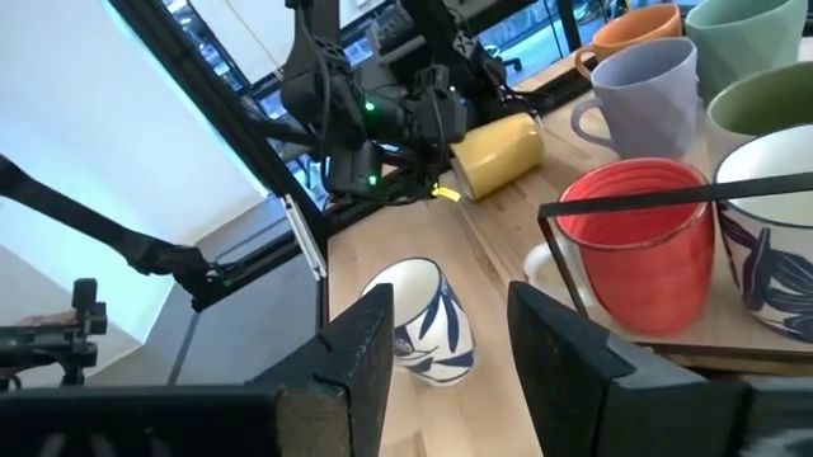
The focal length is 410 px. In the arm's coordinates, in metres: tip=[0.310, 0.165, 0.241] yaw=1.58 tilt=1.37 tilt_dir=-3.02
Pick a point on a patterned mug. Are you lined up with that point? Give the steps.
Patterned mug: at (419, 323)
Going straight down, the gripper lands: below the picture
Error right in the picture ≈ -0.089 m
Error up in the picture ≈ 0.151 m
Picture right, in the arm's axes = (cos(yaw), sin(yaw)) = (cos(1.58), sin(1.58)) = (-0.009, 1.000)
Picture up, in the arm's axes = (-sin(yaw), cos(yaw)) = (-1.000, -0.009)
Move = error right × picture right + error up × picture up = -0.089 × (-0.009, 1.000) + 0.151 × (-1.000, -0.009) = (-0.150, -0.090) m
Goal = tip + move = (0.310, 0.165) + (-0.150, -0.090) = (0.160, 0.075) m
Length of the move = √((-0.150)² + (-0.090)²) = 0.175 m
Lined up (within 0.02 m)? 0.175 ≥ 0.02, so no
